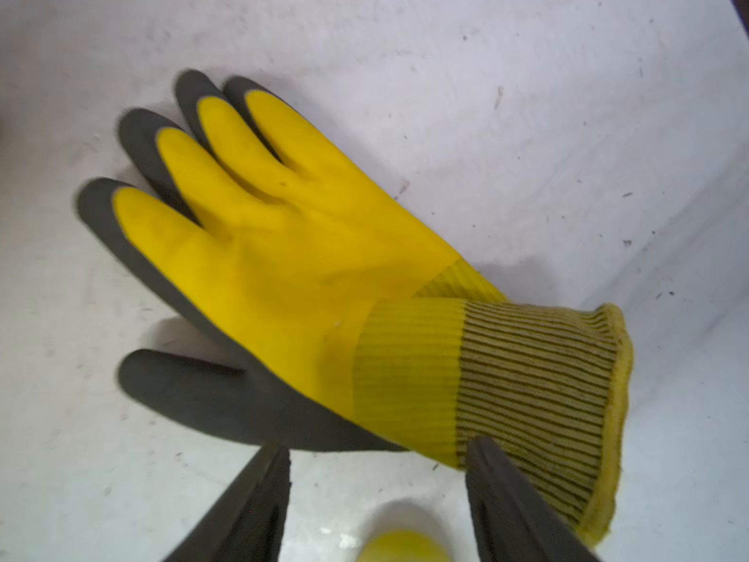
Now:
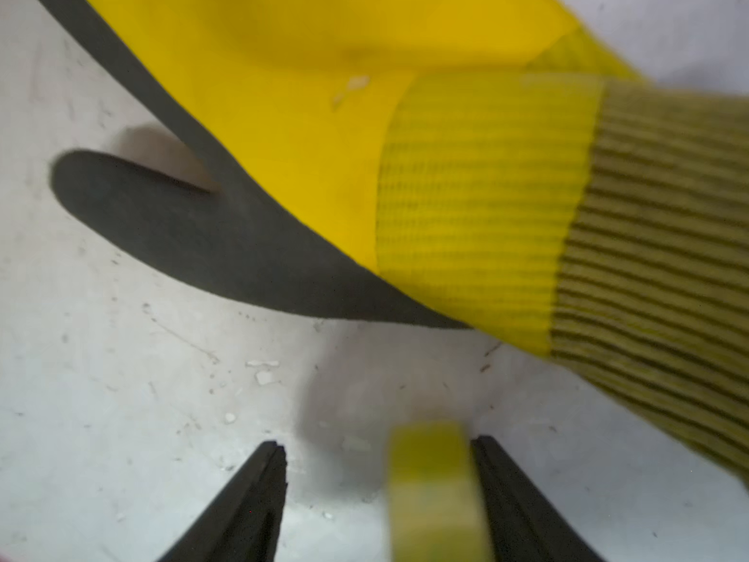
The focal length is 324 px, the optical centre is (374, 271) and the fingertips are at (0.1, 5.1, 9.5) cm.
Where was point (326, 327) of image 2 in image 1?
[321, 454]
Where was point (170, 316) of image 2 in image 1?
[199, 460]
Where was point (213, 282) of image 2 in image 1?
[241, 436]
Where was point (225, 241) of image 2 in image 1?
[251, 409]
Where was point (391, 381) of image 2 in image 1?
[372, 487]
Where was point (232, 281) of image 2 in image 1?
[256, 434]
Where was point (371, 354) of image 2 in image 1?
[356, 471]
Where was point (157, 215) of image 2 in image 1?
[201, 395]
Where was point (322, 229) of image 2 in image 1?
[321, 401]
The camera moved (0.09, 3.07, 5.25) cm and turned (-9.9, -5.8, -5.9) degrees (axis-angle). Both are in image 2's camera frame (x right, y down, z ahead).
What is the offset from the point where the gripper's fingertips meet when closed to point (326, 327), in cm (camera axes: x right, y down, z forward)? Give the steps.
Match in image 1: (321, 454)
Lens distortion: small, but non-square pixels can throw off triangulation
Depth by eye ≈ 10.6 cm
Right of the camera = (x - centre x) × depth / focal length = (326 - 374) × 10.6 / 324 = -1.6 cm
Down from the camera = (y - centre y) × depth / focal length = (327 - 271) × 10.6 / 324 = 1.8 cm
From the fingertips = (right, down, depth) - fingertips = (-1.6, 1.8, 10.6) - (0.1, 5.1, 9.5) = (-1.7, -3.3, 1.1) cm
If I closed now, would that point be between the fingertips? no
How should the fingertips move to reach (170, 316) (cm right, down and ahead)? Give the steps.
Match in image 1: (199, 460)
Lens distortion: small
Corrected for the turn = (199, 460) rotated by (9.9, 5.8, 5.9) degrees = (237, 370)
Shift in x = 237 - 170 = 67 px
Pixels from centre = 237 - 374 = -137 px
Depth = (focal length × move right - pixels from centre × move ahead) / shift = (324 × 0.09 - (-137) × 5.25) / 67 = (29.16 - (-719.25)) / 67 = 748.41 / 67 = 11.2 cm
Right of the camera = (x - centre x) × depth / focal length = (170 - 374) × 11.2 / 324 = -7.1 cm
Down from the camera = (y - centre y) × depth / focal length = (316 - 271) × 11.2 / 324 = 1.6 cm
From the fingertips = (right, down, depth) - fingertips = (-7.1, 1.6, 11.2) - (0.1, 5.1, 9.5) = (-7.2, -3.5, 1.7) cm
If I closed now, would that point be between the fingertips? no
